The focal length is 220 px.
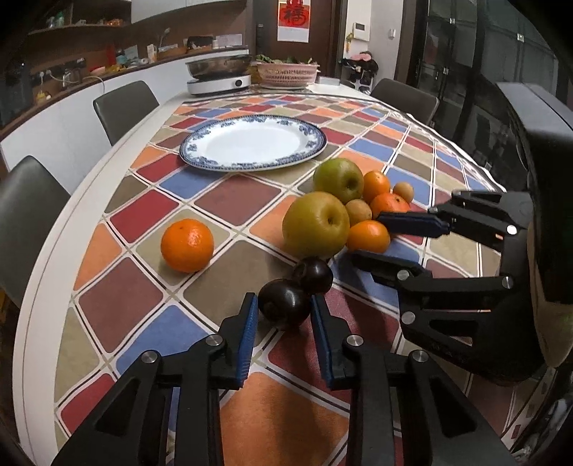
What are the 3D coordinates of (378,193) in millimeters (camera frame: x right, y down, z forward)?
(89, -47, 191)

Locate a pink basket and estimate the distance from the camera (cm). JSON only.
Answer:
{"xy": [286, 73], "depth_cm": 58.7}

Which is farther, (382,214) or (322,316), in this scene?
(382,214)

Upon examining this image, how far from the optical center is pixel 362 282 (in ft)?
0.509

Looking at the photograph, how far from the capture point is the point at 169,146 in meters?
0.317

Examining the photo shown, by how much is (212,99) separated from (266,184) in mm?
550

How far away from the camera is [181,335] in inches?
4.84

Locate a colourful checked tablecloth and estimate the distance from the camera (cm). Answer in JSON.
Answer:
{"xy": [233, 200], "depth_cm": 21.3}

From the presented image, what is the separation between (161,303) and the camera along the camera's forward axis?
0.137m

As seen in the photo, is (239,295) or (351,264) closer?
(239,295)

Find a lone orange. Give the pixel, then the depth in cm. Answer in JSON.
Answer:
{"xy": [186, 246], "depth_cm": 13.6}

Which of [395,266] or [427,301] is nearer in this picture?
[427,301]

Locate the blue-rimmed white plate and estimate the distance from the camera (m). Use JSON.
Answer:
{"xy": [250, 143], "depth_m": 0.301}

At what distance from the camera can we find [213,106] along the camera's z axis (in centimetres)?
49.4

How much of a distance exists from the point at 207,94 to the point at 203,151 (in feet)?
1.799

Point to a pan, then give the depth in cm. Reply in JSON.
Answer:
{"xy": [218, 67], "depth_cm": 54.8}

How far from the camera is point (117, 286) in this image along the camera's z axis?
0.462 ft

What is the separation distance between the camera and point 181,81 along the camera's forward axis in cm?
132.9

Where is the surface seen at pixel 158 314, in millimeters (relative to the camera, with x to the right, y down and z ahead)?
(-88, 49, 131)

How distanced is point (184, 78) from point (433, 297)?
2.081 metres

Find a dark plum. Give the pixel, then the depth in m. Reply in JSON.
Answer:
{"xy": [284, 305], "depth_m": 0.107}

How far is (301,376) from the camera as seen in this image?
111 millimetres

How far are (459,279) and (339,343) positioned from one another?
0.234ft
